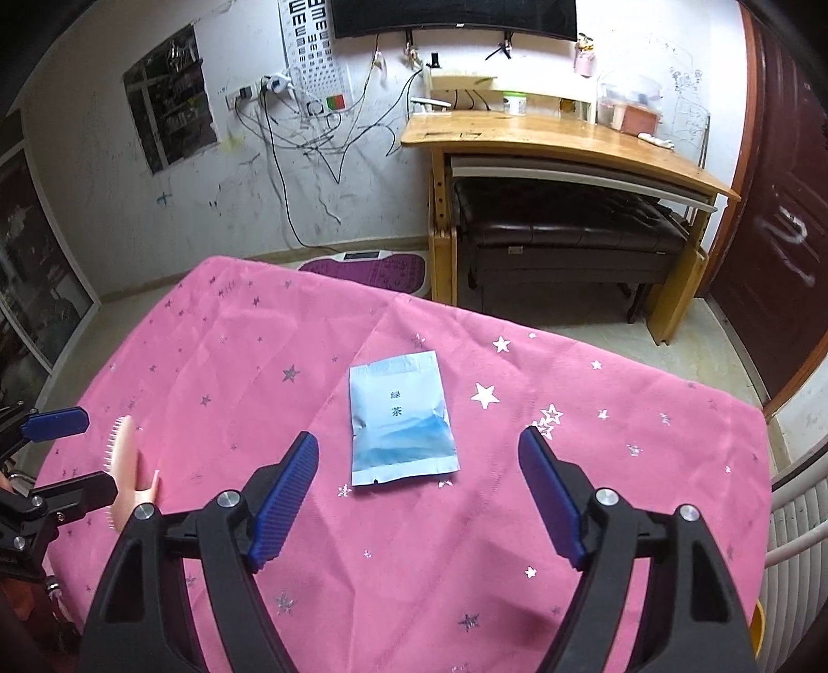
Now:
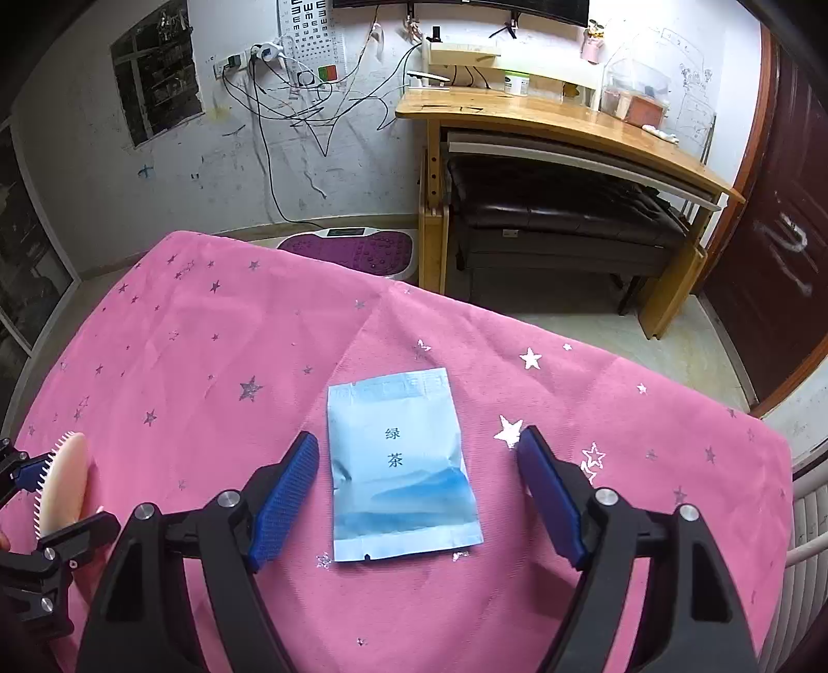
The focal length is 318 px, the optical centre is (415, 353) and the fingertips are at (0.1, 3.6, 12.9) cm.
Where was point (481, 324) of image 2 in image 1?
[464, 321]
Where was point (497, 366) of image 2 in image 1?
[475, 350]
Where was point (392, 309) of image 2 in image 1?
[396, 313]
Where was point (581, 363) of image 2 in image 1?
[542, 346]
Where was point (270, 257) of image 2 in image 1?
[300, 277]
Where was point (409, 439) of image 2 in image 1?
[406, 397]
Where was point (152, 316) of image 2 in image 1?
[200, 325]
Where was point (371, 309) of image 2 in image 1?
[382, 314]
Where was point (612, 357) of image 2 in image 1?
[574, 343]
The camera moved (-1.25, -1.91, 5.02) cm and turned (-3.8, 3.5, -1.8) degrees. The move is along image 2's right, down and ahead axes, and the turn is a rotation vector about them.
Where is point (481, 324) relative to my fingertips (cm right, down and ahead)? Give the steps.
Same point in image 1: (464, 321)
Lens distortion: small
With the camera's turn undone = (464, 321) rotated by (3.8, -3.5, 1.8) degrees = (446, 301)
Shift in x = 446 − 481 = -35 px
Pixels from centre = 446 − 415 = 31 px
Depth = (focal length × move right − pixels from centre × move ahead) ÷ shift = (318 × (-1.25) − 31 × 5.02) ÷ (-35) = (-397.5 − 155.62) ÷ (-35) = -553.12 ÷ (-35) = 15.8 cm
Right of the camera = (x − centre x) × depth ÷ focal length = (481 − 415) × 15.8 ÷ 318 = 3.3 cm
Down from the camera = (y − centre y) × depth ÷ focal length = (324 − 353) × 15.8 ÷ 318 = -1.4 cm
From the fingertips = (right, down, depth) − fingertips = (3.3, -1.4, 15.8) − (0.1, 3.6, 12.9) = (3.2, -5.0, 2.9) cm
Would the fingertips close on that exact spot? no
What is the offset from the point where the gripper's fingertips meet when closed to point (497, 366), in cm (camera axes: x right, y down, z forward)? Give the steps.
Same point in image 1: (475, 350)
Lens distortion: small
With the camera's turn undone = (475, 350) rotated by (3.8, -3.5, 1.8) degrees = (456, 331)
Shift in x = 456 − 497 = -41 px
Pixels from centre = 456 − 415 = 41 px
Depth = (focal length × move right − pixels from centre × move ahead) ÷ shift = (318 × (-1.25) − 41 × 5.02) ÷ (-41) = (-397.5 − 205.82) ÷ (-41) = -603.32 ÷ (-41) = 14.7 cm
Right of the camera = (x − centre x) × depth ÷ focal length = (497 − 415) × 14.7 ÷ 318 = 3.8 cm
Down from the camera = (y − centre y) × depth ÷ focal length = (366 − 353) × 14.7 ÷ 318 = 0.6 cm
From the fingertips = (right, down, depth) − fingertips = (3.8, 0.6, 14.7) − (0.1, 3.6, 12.9) = (3.7, -3.0, 1.8) cm
Would the fingertips close on that exact spot? no
